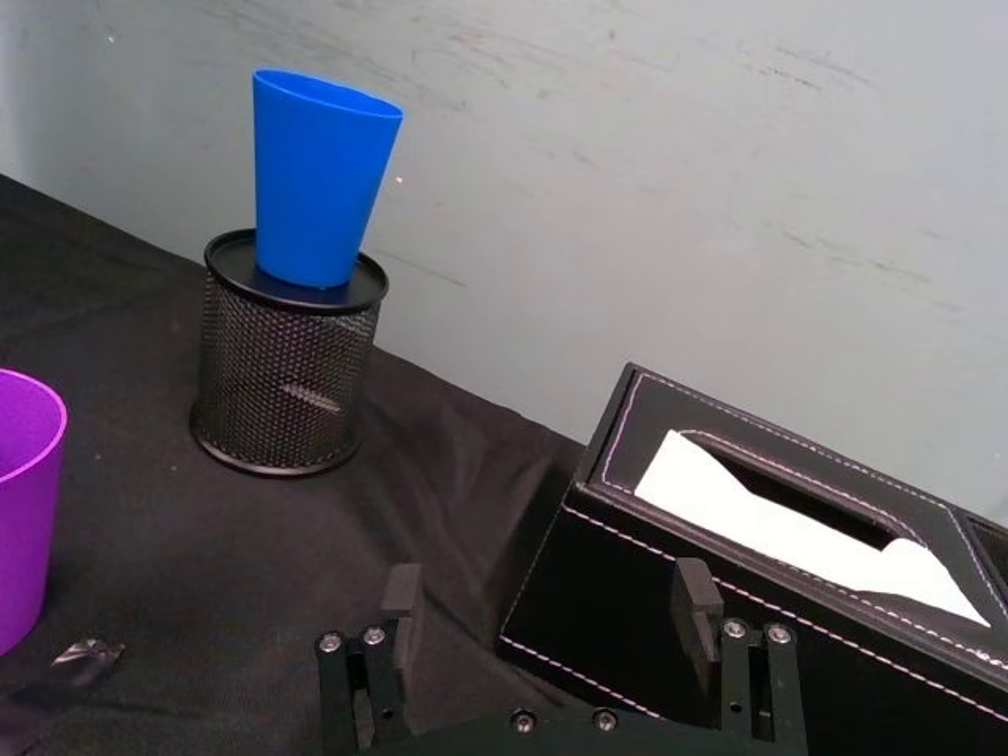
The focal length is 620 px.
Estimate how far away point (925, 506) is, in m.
0.286
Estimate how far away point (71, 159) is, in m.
0.845
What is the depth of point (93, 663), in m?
0.209
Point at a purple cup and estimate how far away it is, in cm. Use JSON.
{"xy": [33, 413], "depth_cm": 19.7}
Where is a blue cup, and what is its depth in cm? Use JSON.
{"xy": [323, 133], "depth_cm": 24.3}
